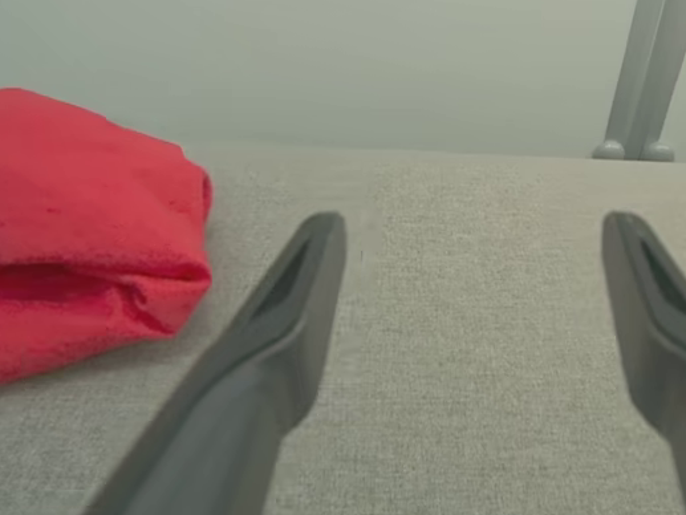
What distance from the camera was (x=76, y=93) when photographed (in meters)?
0.754

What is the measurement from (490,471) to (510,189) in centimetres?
21.7

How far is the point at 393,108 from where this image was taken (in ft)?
2.436

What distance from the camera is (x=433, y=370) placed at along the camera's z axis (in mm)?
288

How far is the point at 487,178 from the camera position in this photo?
0.431m

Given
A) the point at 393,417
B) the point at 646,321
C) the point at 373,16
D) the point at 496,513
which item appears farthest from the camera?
the point at 373,16

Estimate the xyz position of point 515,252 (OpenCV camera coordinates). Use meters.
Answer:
(0.096, -0.002, 0.354)

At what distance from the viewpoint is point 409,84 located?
725mm

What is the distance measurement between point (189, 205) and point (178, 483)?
26.1 centimetres

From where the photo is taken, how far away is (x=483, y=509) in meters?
0.239

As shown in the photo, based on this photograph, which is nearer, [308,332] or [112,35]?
[308,332]

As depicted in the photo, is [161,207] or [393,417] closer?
[393,417]

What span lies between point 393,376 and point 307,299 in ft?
0.671

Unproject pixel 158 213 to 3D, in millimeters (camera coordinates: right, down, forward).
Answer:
(-78, -20, 294)

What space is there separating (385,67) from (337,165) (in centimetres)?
31.5

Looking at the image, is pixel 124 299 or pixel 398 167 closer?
pixel 124 299

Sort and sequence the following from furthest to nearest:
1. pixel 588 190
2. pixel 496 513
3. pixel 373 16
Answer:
1. pixel 373 16
2. pixel 588 190
3. pixel 496 513

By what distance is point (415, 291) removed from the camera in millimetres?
329

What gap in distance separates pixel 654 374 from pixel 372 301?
0.246 meters

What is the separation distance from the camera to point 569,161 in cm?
45.9

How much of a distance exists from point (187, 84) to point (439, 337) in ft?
1.776

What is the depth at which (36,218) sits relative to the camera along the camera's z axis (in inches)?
10.87

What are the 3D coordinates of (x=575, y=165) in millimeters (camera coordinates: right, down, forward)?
(170, -67, 455)
